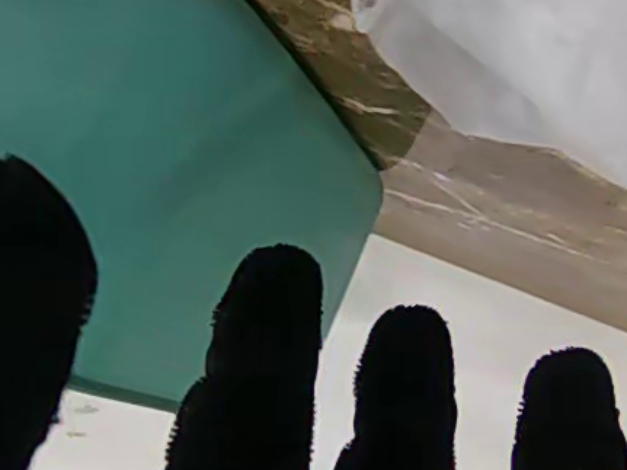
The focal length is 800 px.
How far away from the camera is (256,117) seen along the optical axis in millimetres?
305

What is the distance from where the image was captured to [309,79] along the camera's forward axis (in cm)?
34.4

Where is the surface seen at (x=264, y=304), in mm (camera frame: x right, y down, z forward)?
(-7, 11, 120)

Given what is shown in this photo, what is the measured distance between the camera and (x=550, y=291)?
53.0 centimetres

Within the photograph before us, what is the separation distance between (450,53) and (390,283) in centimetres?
41.7

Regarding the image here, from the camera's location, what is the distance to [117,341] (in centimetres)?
26.9

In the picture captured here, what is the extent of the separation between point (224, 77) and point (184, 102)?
2.0 cm

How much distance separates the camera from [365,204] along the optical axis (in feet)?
1.406

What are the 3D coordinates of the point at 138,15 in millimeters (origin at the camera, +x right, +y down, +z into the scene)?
(-57, -72, 265)

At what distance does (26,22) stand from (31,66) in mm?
19

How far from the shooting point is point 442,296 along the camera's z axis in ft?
1.969

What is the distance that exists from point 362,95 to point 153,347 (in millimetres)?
134

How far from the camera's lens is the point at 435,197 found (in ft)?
1.421

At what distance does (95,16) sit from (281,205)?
11.3cm

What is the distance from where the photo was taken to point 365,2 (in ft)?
0.762

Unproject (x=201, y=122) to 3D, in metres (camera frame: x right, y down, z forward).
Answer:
(-0.039, -0.039, 0.280)

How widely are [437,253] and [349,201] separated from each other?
186 millimetres

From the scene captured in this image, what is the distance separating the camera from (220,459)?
10.5 cm
